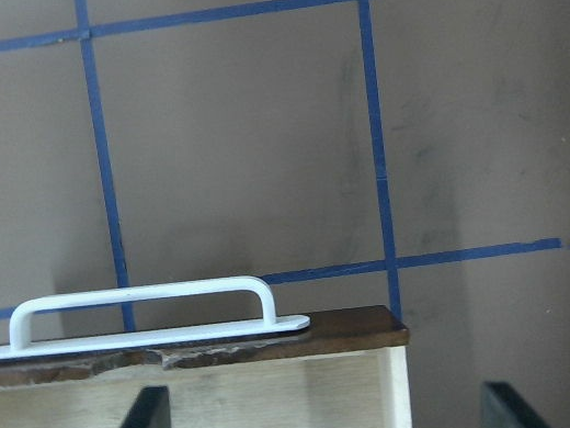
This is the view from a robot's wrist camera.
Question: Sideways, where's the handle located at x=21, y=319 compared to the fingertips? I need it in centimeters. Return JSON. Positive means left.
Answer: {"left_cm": 17.6}

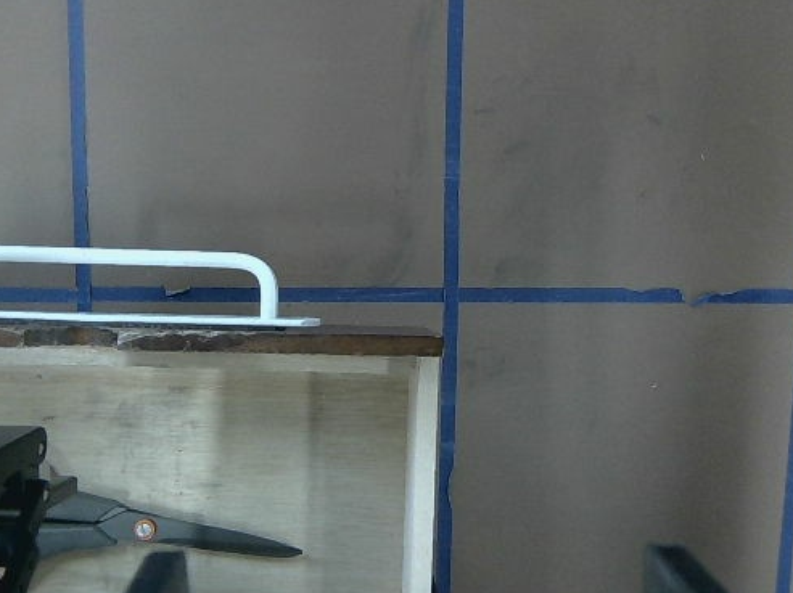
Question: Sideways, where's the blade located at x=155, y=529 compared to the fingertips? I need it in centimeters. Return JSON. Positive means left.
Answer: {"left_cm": 11.4}

